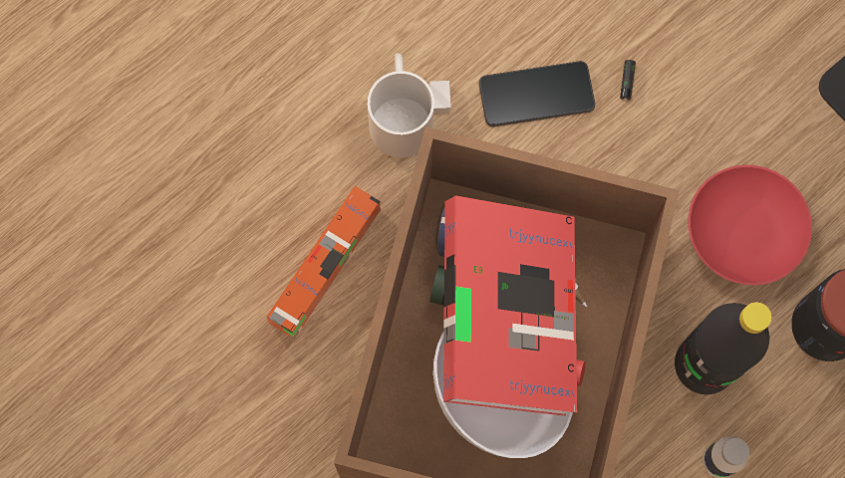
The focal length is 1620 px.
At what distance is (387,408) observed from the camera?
1.961 meters

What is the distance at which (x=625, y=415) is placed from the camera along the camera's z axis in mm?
1794

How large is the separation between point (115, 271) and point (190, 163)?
0.540 ft

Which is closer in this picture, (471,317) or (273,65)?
(471,317)

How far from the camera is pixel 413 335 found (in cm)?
198.3

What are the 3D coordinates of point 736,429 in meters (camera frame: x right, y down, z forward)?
(0.380, 0.231, 1.962)

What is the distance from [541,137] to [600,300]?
0.724 feet

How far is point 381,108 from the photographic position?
205.1 centimetres

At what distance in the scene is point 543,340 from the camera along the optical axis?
5.964 ft

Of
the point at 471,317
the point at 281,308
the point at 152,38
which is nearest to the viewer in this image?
the point at 471,317

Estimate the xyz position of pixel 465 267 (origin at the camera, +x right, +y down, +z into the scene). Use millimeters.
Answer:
(48, 31, 1794)

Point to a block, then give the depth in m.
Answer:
(440, 96), 2.039 m

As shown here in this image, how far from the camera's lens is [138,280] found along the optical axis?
6.559 ft

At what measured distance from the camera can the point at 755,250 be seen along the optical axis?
2.011 metres

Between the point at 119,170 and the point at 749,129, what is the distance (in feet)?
2.612

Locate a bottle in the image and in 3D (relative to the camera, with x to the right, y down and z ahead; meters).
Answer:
(723,347), at (0.328, 0.118, 1.768)

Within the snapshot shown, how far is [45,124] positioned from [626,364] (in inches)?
31.16

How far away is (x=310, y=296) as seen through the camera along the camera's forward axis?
1.952 meters
